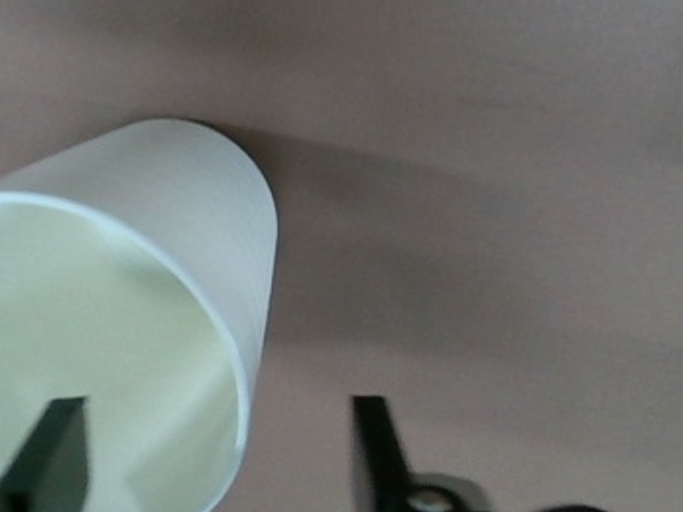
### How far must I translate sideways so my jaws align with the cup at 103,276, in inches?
Left 1.3 inches

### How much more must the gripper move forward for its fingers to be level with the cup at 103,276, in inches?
1.8 inches

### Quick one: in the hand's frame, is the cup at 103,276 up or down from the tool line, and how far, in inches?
Up 0.8 inches

